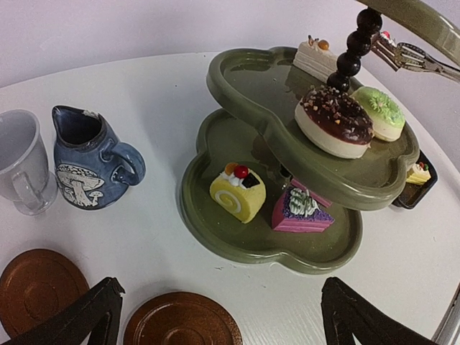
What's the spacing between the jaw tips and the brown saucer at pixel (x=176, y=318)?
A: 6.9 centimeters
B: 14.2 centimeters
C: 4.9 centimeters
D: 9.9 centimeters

B

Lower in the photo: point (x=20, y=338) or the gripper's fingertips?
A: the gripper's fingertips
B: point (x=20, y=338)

B

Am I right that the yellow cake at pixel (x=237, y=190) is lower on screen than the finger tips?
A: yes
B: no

B

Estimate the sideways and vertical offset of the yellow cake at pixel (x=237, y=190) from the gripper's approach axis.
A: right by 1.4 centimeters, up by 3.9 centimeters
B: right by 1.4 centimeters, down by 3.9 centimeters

B

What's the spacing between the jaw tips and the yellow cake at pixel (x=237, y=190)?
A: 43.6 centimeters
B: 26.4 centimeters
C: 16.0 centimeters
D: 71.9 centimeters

C

